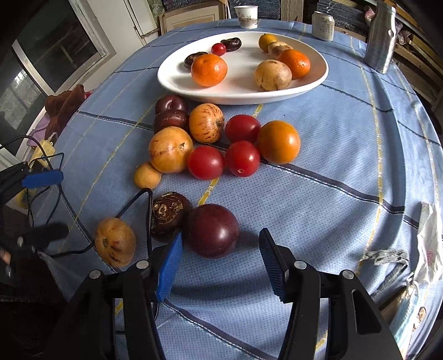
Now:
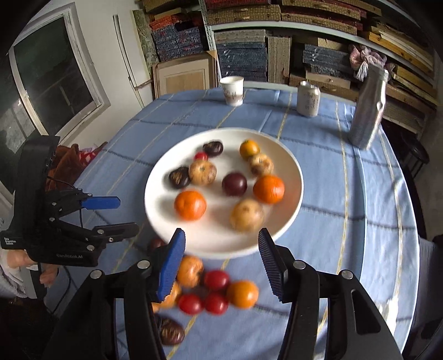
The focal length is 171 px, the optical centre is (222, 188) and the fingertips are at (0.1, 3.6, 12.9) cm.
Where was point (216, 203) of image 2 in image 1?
[237, 75]
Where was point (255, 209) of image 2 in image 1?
[282, 64]
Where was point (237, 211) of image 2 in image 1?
[262, 65]
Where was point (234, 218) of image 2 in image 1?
[259, 72]
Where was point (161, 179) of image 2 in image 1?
[175, 66]
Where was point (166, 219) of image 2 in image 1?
[182, 88]
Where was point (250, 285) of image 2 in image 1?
[290, 127]
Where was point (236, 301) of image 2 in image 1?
[271, 146]
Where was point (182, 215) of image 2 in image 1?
[200, 77]
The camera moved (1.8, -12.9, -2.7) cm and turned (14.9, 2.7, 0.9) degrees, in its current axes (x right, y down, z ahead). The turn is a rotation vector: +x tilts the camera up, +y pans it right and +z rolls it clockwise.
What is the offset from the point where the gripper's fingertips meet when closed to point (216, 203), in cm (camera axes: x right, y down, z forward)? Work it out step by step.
Same point in image 1: (237, 75)
Lens distortion: too large to triangulate
Depth by eye ~ 27.0 cm
Right of the camera = (x - centre x) * depth / focal length = (216 - 222) * 27.0 / 171 = -0.9 cm
Down from the camera = (y - centre y) * depth / focal length = (203 - 188) * 27.0 / 171 = 2.4 cm
From the fingertips = (right, down, depth) - fingertips = (-0.9, 2.4, 27.0) - (0.1, 3.6, 12.9) = (-1.0, -1.2, 14.1) cm
Between the fingers? no
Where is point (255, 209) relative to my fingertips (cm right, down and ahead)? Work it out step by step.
Same point in image 1: (282, 64)
Lens distortion: too large to triangulate
Depth by eye ~ 21.3 cm
Right of the camera = (x - centre x) * depth / focal length = (255 - 222) * 21.3 / 171 = 4.1 cm
Down from the camera = (y - centre y) * depth / focal length = (209 - 188) * 21.3 / 171 = 2.6 cm
From the fingertips = (right, down, depth) - fingertips = (4.1, 2.6, 21.3) - (0.1, 3.6, 12.9) = (4.0, -1.0, 8.4) cm
Between the fingers? no
